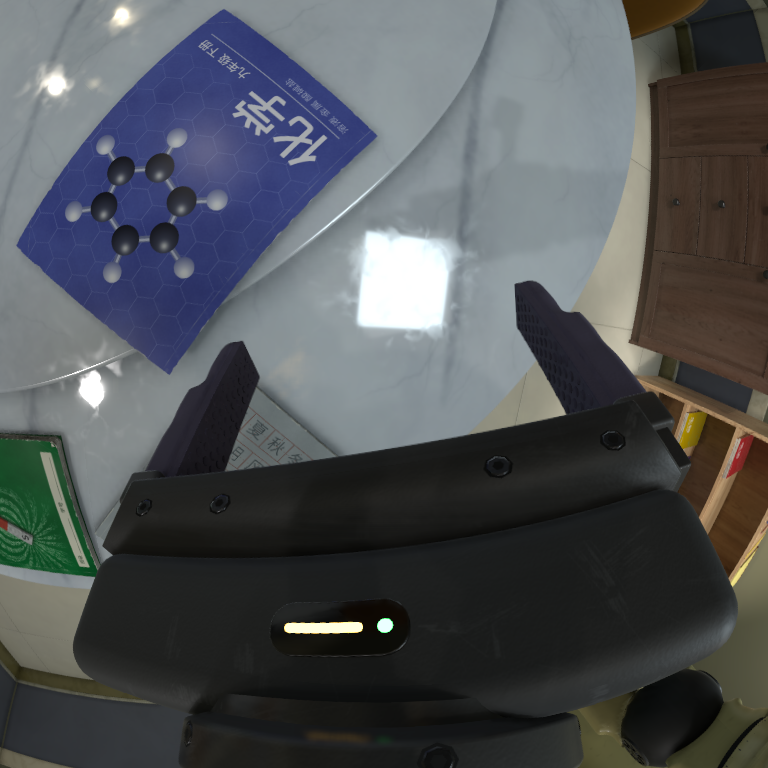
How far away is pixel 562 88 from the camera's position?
334mm

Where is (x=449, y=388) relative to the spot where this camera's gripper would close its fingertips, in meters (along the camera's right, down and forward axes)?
(0.073, 0.026, 0.260)

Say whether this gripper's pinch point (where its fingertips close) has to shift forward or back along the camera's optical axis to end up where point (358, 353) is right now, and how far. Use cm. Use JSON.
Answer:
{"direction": "forward", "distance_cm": 21.4}

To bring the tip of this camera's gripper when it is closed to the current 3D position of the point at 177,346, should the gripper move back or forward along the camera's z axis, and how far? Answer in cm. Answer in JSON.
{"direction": "forward", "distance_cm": 12.4}

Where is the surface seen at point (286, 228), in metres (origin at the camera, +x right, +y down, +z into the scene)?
(-0.077, -0.123, 0.281)

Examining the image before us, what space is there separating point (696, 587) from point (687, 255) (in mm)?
1813

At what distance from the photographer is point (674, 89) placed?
3.426 ft

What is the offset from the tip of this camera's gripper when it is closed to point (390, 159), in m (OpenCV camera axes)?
(0.008, -0.169, 0.136)

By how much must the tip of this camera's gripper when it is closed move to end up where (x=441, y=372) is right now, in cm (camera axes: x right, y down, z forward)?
(6.3, 0.9, 25.0)

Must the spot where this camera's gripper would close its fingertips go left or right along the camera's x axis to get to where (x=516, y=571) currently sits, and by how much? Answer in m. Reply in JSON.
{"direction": "right", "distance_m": 0.019}

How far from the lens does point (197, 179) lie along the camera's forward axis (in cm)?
23.9

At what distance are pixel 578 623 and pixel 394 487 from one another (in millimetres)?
35

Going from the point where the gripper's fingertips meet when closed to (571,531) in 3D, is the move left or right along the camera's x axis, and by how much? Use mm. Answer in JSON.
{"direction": "right", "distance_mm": 28}

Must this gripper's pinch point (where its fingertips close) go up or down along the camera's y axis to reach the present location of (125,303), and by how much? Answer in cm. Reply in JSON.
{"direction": "up", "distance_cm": 4.2}

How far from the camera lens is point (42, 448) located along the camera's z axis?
0.270m

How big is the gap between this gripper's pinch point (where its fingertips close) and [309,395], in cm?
22.4

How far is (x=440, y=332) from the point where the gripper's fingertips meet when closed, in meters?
0.244

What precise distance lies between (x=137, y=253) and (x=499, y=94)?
1.264 feet

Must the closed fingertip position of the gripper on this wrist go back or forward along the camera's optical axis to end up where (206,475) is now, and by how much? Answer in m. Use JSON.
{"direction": "back", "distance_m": 0.079}

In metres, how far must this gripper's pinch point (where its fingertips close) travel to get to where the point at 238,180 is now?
0.199
